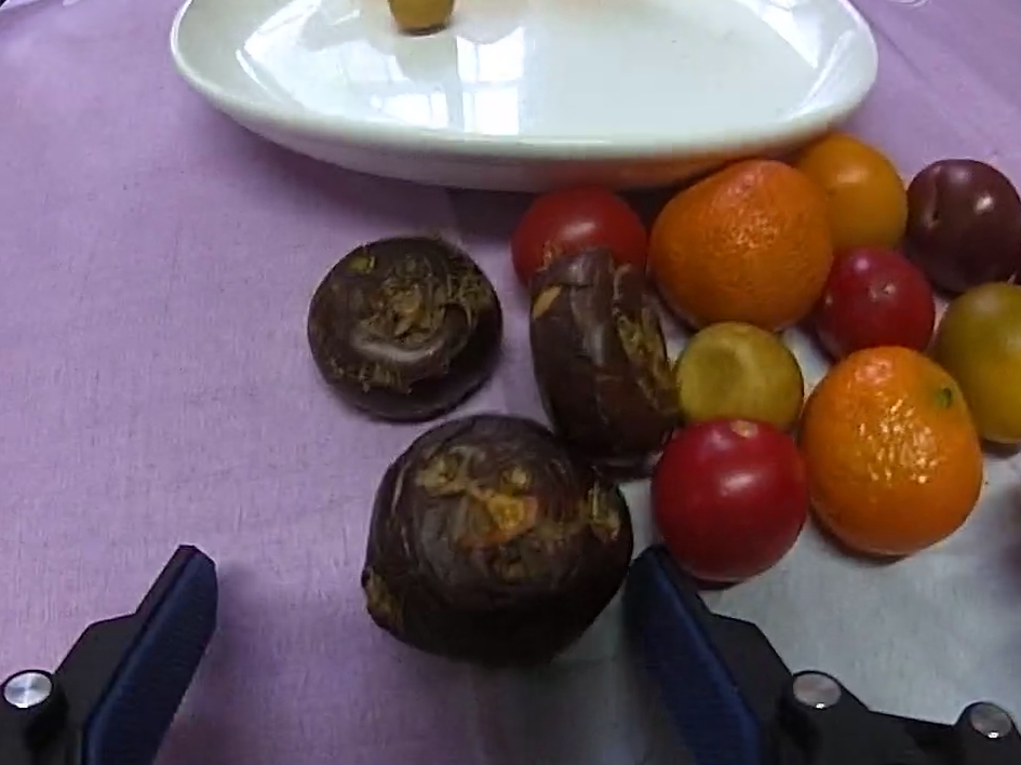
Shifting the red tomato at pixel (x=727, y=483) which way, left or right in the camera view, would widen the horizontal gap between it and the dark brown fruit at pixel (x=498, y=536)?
right

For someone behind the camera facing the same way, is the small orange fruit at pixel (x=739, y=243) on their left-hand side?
no

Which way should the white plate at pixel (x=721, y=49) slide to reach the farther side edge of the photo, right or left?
left

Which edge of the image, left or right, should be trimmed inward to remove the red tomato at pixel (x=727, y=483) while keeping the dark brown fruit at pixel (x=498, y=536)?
right

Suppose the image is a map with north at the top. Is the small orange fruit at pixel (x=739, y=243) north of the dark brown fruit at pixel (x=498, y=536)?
yes

